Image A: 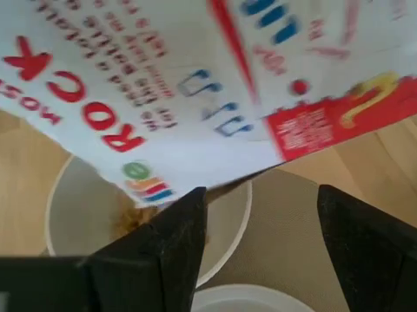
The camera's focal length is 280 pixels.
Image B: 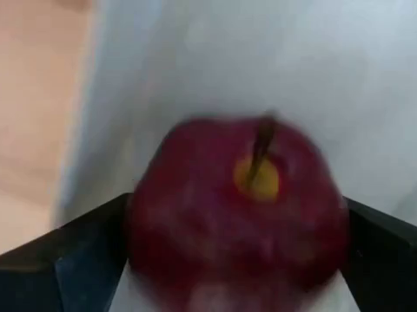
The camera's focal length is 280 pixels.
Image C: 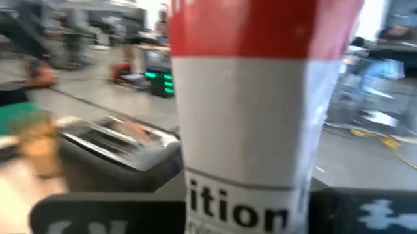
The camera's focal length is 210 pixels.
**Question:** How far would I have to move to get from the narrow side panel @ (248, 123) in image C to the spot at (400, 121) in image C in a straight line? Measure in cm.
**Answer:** approx. 330.6 cm

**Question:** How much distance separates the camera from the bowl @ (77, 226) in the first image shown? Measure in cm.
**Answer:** approx. 23.4 cm

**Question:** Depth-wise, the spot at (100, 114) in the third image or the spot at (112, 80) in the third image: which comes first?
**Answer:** the spot at (100, 114) in the third image

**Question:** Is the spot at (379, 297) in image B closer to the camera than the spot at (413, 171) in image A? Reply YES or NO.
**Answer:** YES

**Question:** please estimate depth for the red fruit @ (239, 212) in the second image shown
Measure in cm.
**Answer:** approx. 7.7 cm

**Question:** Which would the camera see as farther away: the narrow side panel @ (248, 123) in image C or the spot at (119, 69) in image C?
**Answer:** the spot at (119, 69) in image C

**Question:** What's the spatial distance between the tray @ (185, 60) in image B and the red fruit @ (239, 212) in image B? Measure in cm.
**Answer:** approx. 7.0 cm

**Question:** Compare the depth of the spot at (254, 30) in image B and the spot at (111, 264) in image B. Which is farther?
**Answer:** the spot at (254, 30) in image B

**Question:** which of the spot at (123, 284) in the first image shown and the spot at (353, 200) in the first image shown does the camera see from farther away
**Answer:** the spot at (353, 200) in the first image shown

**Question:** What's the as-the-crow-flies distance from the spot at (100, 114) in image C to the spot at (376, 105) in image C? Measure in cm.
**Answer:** approx. 385.1 cm

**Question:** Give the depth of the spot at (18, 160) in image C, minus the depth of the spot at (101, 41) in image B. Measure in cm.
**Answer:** 49.8 cm

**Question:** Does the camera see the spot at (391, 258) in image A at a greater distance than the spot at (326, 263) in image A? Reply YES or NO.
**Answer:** NO

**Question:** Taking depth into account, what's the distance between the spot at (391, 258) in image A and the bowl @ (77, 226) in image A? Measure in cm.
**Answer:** approx. 22.9 cm

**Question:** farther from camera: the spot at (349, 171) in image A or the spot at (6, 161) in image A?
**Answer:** the spot at (6, 161) in image A

